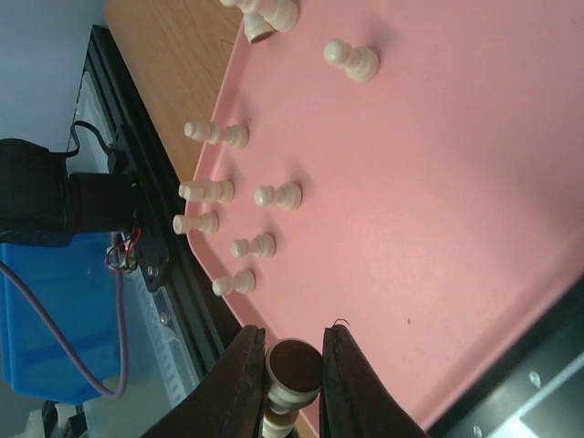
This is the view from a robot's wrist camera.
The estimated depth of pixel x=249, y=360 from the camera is 6.9 cm.
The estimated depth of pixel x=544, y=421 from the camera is 11.6 cm.
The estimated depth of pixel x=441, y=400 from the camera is 14.9 cm.
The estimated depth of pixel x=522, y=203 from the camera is 12.9 cm.
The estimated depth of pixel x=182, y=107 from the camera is 31.6 cm.
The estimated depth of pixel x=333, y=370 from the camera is 6.9 cm.
